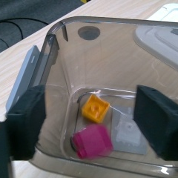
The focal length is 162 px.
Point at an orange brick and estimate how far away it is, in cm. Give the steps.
Pixel: (95, 108)
Endpoints: (84, 103), (105, 115)
Size in the image = sqrt((105 - 84)**2 + (115 - 103)**2) = 24 px
True size ~ 3.5 cm
Depth = focal length * true size / size in the image = 162 * 3.5 / 24 = 23.6 cm
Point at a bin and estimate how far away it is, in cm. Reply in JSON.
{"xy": [53, 44], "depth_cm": 17.7}
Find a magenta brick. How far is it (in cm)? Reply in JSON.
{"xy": [93, 142], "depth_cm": 21.1}
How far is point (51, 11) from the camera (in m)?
1.416
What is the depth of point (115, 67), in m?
0.239
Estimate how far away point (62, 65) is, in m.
0.213
